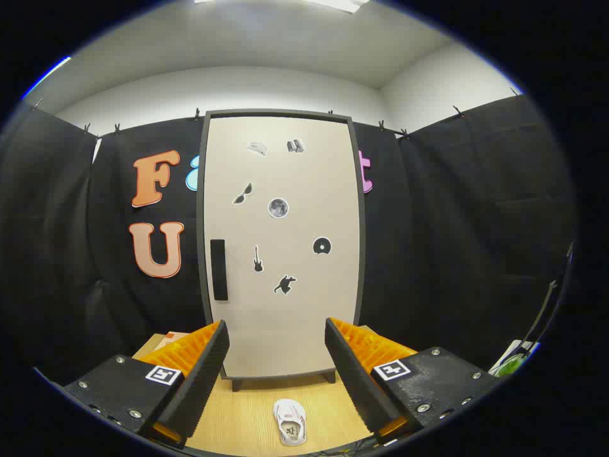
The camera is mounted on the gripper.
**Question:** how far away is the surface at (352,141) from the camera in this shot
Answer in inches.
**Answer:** Maybe 18.0 inches.

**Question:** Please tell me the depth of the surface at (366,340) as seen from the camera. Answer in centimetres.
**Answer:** Roughly 10.7 centimetres from the viewpoint.

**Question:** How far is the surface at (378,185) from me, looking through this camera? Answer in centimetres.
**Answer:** Around 115.9 centimetres.

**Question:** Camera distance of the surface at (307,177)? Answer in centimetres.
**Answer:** Close to 42.7 centimetres.

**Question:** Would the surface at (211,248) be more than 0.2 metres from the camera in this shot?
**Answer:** Yes.

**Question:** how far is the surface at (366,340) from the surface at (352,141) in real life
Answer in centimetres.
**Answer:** Looks like 48.2 centimetres.

